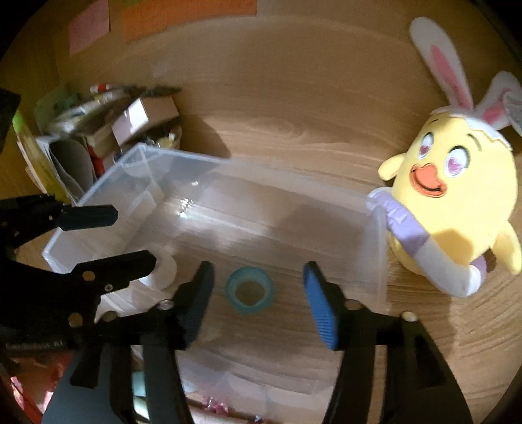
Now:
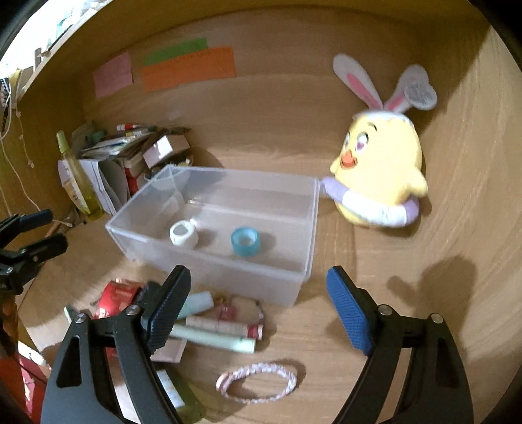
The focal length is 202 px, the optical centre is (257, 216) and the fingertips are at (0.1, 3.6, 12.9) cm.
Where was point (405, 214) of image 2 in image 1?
[479, 282]
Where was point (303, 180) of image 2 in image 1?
[355, 200]
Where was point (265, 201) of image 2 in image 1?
[286, 215]
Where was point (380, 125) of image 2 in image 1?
[484, 143]
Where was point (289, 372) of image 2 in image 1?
out of view
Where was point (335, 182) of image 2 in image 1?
[403, 211]
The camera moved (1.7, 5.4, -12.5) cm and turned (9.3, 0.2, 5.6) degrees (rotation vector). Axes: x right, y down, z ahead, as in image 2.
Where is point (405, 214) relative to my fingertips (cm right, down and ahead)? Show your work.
Same point in image 1: (479, 282)
Lens distortion: too large to triangulate
Depth by eye ≈ 20.0 cm
Right of the camera ≈ 18.2 cm
Down from the camera ≈ -0.3 cm
From the fingertips = (right, down, depth) − fingertips = (18.2, -0.3, 20.0) − (0.1, 3.6, 12.9) = (18.1, -3.9, 7.1) cm
Between the fingers? no
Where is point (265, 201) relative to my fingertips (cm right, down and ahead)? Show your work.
Same point in image 1: (286, 215)
Lens distortion: small
With the camera's turn undone = (286, 215) rotated by (-9.3, -0.2, -5.6) degrees = (287, 245)
Disparity in y = 245 − 201 = 44 px
Pixels from centre = 245 − 216 = 29 px
Depth = (focal length × move down − pixels from centre × move ahead) ÷ disparity = (202 × 5.4 − 29 × (-12.5)) ÷ 44 = (1090.8 − (-362.5)) ÷ 44 = 1453.3 ÷ 44 = 33.0 cm
Right of the camera = (x − centre x) × depth ÷ focal length = (265 − 257) × 33.0 ÷ 202 = 1.3 cm
Down from the camera = (y − centre y) × depth ÷ focal length = (201 − 216) × 33.0 ÷ 202 = -2.5 cm
From the fingertips = (right, down, depth) − fingertips = (1.3, -2.5, 33.0) − (0.1, 3.6, 12.9) = (1.2, -6.1, 20.1) cm
Between the fingers? no
